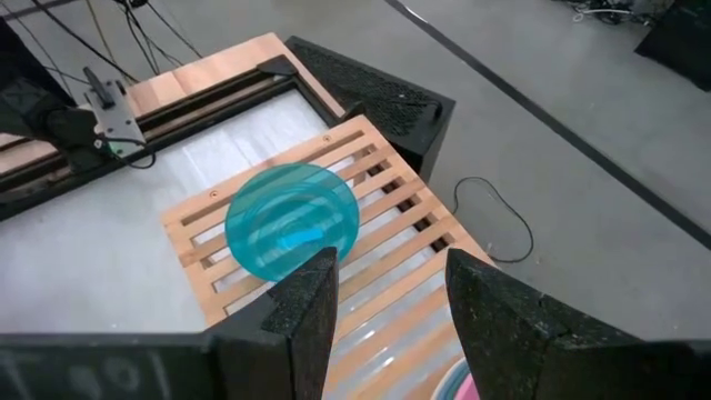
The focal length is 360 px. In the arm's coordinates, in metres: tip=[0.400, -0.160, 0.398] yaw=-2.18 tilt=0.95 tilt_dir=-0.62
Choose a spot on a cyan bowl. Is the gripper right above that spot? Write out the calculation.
Cyan bowl: pixel (291, 223)
Where the gripper would land: (370, 377)
Offset right in the image ≈ -0.073 m
Offset up in the image ≈ 0.126 m
Image right, in the arm's axes = (cos(yaw), sin(yaw)) = (cos(-2.18), sin(-2.18)) = (-0.572, -0.820)
Image up, in the arm's axes = (-sin(yaw), cos(yaw)) = (0.820, -0.572)
Move = offset right × image right + offset up × image up = -0.073 × (-0.572, -0.820) + 0.126 × (0.820, -0.572) = (0.145, -0.012) m
Goal = tip + move = (0.400, -0.160) + (0.145, -0.012) = (0.545, -0.172) m
Distance to move = √(0.145² + (-0.012)²) = 0.145 m
Lined up (within 0.02 m)? 0.145 ≥ 0.02, so no
